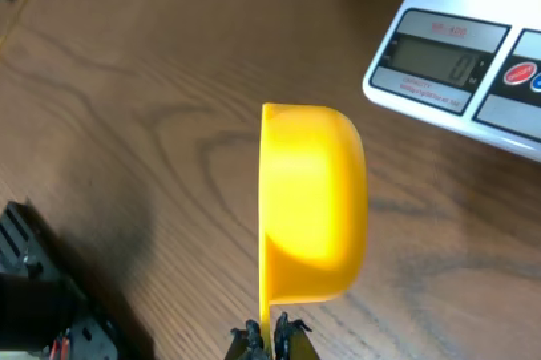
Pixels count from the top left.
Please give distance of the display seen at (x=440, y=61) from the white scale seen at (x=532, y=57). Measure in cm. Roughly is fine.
5cm.

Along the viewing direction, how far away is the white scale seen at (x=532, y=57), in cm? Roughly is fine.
23cm.

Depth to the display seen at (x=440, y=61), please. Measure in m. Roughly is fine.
0.26m.

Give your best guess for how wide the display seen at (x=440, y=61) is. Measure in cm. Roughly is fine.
2cm.

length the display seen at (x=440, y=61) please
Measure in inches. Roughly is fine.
2in.

